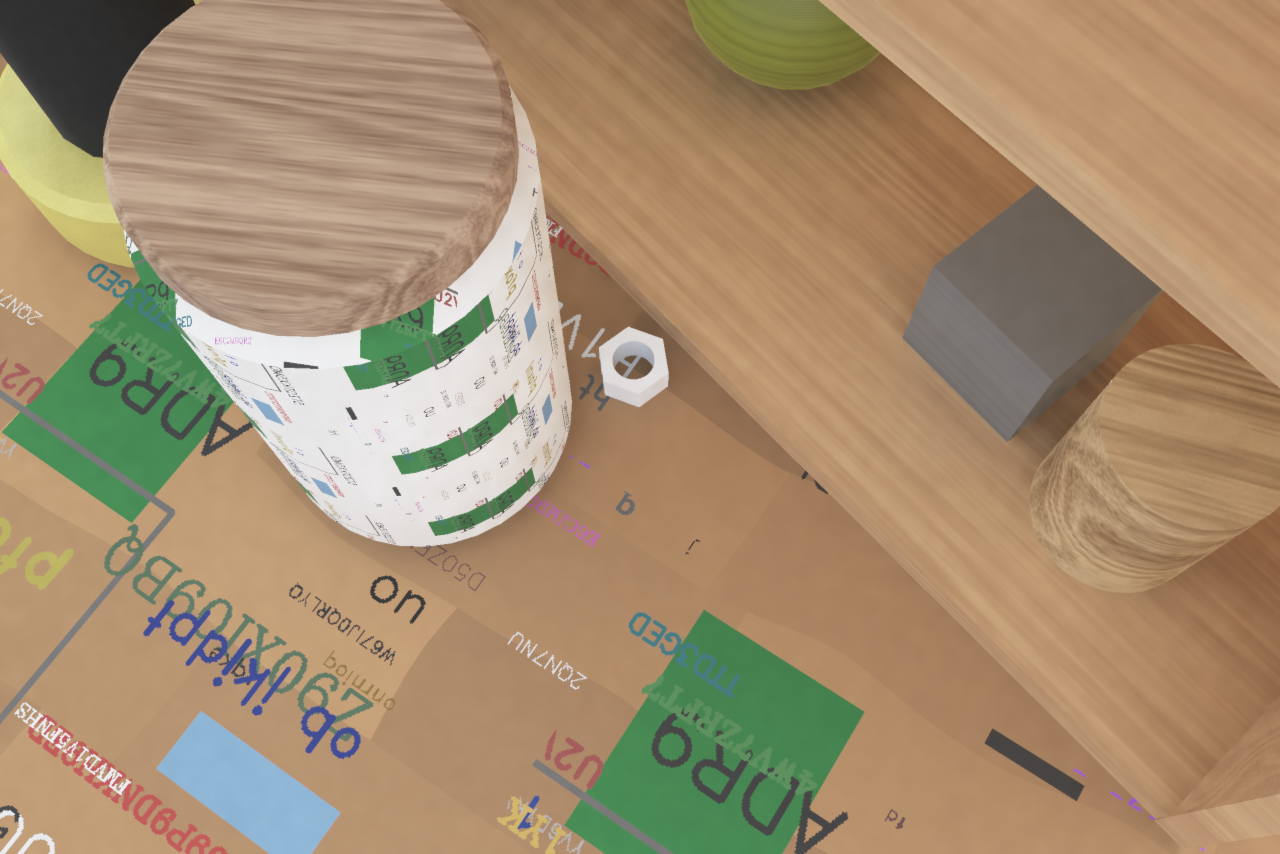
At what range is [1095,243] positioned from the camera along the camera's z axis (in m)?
0.33

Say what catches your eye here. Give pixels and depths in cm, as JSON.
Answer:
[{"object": "jar", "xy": [353, 251], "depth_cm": 22.4}, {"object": "cylinder", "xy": [1160, 469], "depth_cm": 29.0}]

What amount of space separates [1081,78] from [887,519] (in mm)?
177

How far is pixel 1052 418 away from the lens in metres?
0.36

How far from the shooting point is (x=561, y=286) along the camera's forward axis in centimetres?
38.7

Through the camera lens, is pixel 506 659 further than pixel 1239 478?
Yes

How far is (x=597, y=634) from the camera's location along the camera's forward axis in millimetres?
346

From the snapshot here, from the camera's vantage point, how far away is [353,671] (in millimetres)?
342

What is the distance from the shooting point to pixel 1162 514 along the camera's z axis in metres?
0.29

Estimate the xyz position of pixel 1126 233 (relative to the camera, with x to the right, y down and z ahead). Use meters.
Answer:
(0.073, -0.029, 0.185)

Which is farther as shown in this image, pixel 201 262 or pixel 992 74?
pixel 201 262

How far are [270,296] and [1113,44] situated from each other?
147mm

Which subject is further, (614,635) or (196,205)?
(614,635)

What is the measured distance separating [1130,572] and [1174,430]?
0.154 ft

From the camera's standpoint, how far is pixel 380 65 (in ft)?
0.79

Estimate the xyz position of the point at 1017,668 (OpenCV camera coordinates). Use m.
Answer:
(0.102, 0.065, 0.334)

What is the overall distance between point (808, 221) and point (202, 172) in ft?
0.67

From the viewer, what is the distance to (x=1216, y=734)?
1.068 feet
